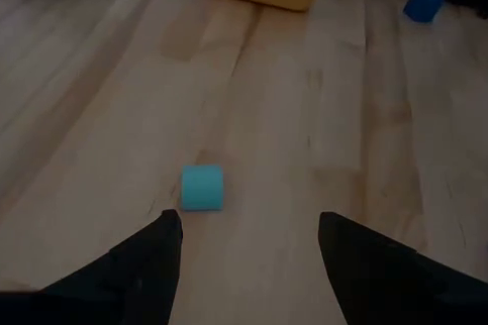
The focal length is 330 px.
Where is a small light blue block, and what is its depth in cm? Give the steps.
Position in the image: (202, 186)
Edges: (201, 166), (201, 210)
Size in the image = 210 - 166 = 44 px
Real size ~ 3.2 cm
Distance = focal length * real size / size in the image = 330 * 3.2 / 44 = 24.0 cm
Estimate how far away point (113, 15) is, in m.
0.37
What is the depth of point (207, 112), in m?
0.30
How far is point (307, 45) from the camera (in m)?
0.37
